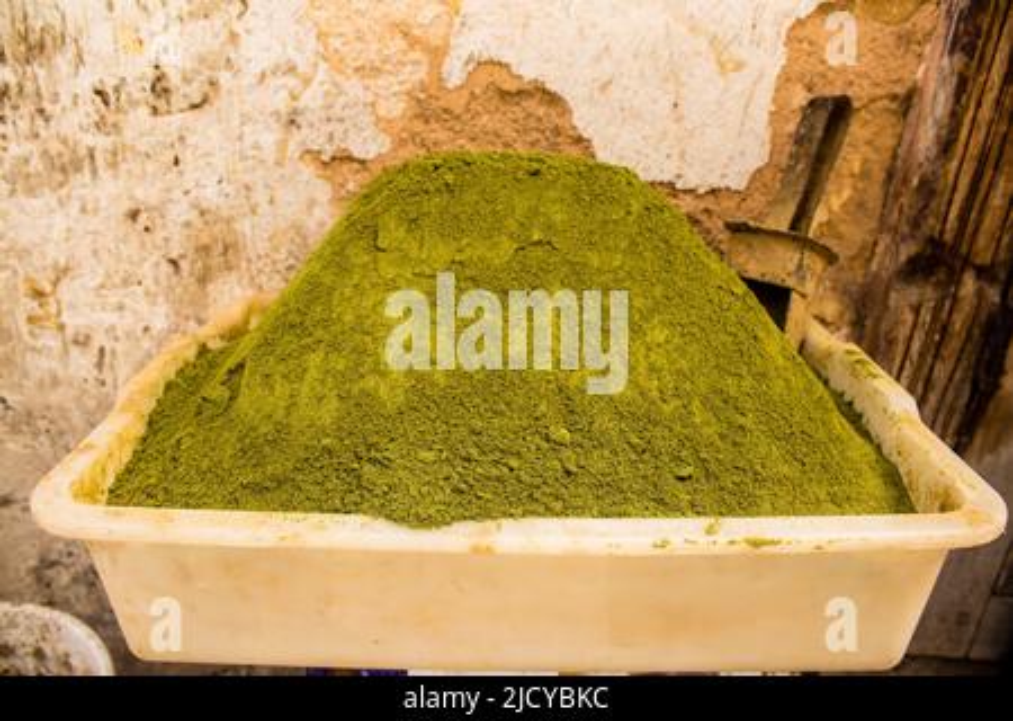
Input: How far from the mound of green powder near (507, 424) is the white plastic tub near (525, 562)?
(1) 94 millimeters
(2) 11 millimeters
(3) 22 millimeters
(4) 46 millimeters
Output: (1)
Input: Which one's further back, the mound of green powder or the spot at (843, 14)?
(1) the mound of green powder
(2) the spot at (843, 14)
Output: (2)
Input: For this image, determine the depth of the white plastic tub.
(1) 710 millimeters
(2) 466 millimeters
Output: (1)
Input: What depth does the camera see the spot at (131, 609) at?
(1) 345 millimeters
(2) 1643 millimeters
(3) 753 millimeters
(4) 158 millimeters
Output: (3)
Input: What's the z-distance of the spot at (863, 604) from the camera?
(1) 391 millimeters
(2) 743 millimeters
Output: (2)
